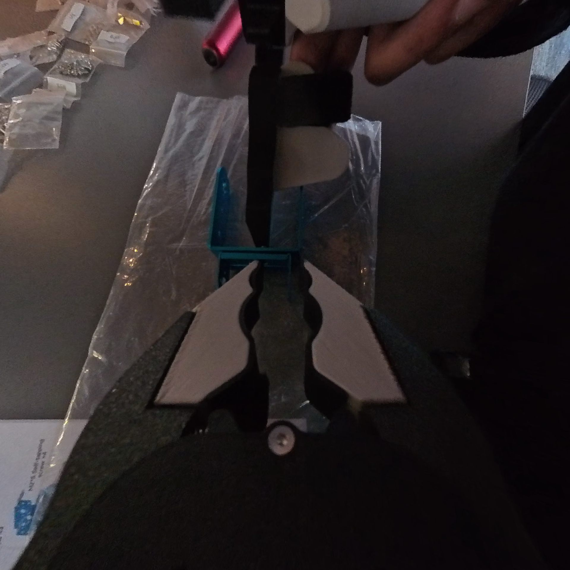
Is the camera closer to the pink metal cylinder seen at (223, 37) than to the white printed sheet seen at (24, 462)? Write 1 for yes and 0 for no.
0

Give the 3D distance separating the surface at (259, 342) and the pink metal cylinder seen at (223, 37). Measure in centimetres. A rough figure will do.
Just about 26 cm.

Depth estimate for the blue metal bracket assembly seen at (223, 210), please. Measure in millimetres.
Somewhere near 165 mm.

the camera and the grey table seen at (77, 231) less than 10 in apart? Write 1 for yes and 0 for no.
1

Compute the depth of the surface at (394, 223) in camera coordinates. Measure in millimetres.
The camera is 168 mm from the surface at (394, 223).

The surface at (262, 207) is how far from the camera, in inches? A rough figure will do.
Close to 6 in.

